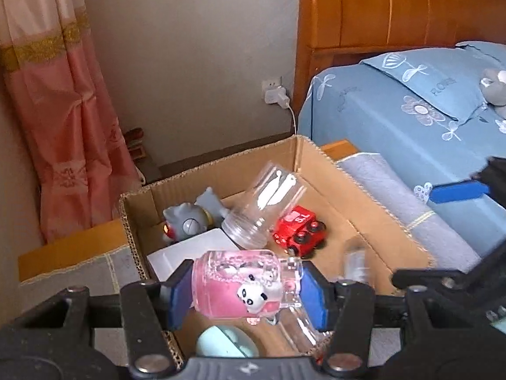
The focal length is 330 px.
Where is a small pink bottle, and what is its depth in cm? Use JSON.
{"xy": [246, 282], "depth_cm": 13.0}
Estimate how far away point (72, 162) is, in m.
0.690
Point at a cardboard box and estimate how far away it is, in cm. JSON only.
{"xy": [339, 200], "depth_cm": 40.1}
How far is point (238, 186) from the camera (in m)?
0.436
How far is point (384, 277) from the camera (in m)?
0.334
